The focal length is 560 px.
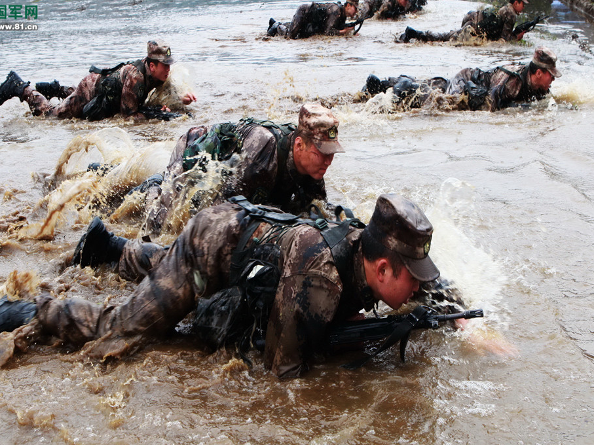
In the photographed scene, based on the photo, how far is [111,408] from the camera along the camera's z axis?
2.75 metres

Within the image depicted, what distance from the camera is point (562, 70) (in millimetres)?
11007

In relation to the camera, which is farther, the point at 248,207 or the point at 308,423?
the point at 248,207

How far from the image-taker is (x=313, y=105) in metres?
4.06

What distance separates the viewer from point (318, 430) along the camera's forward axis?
263 cm

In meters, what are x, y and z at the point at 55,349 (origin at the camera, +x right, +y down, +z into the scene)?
(-1.38, 0.72, 3.23)

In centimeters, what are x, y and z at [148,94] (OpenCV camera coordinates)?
(-218, -188, 830)

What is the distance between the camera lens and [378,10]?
19.1m

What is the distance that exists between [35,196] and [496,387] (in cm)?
469

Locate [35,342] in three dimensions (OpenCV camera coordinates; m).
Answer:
(-1.51, 0.69, 3.25)

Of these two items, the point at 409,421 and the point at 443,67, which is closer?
the point at 409,421

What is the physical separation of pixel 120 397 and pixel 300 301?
102 cm

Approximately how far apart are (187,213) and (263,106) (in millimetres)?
4616

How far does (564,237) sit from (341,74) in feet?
23.3

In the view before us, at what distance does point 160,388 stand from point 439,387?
1452mm

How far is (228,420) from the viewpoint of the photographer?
2696 mm

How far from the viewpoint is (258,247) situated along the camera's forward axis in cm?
300

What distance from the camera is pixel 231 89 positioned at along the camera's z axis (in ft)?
32.2

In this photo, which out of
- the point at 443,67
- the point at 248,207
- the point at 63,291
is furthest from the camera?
the point at 443,67

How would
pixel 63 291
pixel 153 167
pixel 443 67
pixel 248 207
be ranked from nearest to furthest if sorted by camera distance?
pixel 248 207 → pixel 63 291 → pixel 153 167 → pixel 443 67

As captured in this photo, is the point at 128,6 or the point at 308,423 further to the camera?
the point at 128,6

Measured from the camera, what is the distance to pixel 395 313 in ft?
11.9

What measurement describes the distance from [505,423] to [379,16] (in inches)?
715
